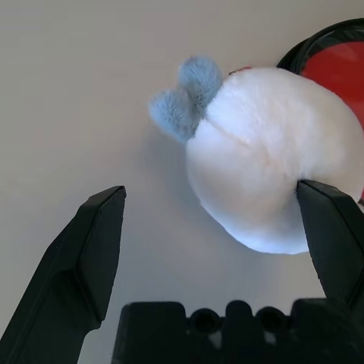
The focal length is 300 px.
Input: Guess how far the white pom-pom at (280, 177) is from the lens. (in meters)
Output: I'd estimate 0.113 meters.
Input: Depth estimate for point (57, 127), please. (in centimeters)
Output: I'd say 18.2 centimeters.
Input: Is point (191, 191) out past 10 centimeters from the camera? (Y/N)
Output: Y
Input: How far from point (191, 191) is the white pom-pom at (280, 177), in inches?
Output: Looks like 2.7 inches.
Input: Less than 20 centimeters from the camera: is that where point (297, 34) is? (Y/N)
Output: N
